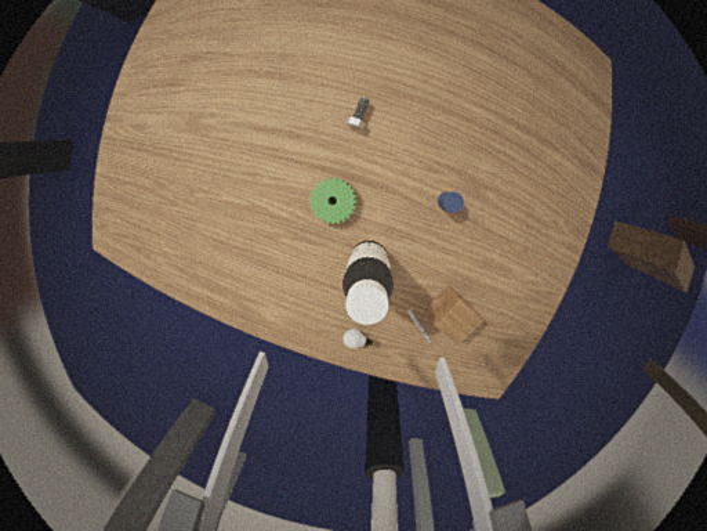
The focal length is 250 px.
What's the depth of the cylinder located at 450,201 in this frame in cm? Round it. approximately 25cm
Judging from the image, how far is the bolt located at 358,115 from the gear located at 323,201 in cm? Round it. approximately 10cm
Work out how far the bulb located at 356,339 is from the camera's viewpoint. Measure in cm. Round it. approximately 31cm
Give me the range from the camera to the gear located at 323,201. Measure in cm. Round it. approximately 27cm
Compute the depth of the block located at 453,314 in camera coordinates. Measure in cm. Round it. approximately 26cm
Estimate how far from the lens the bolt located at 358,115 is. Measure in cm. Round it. approximately 24cm
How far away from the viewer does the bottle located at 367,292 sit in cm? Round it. approximately 17cm
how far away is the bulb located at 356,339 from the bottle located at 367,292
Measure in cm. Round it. approximately 15cm
